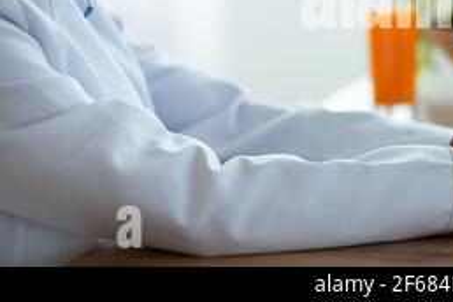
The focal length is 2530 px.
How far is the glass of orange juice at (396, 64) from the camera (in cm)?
434.0
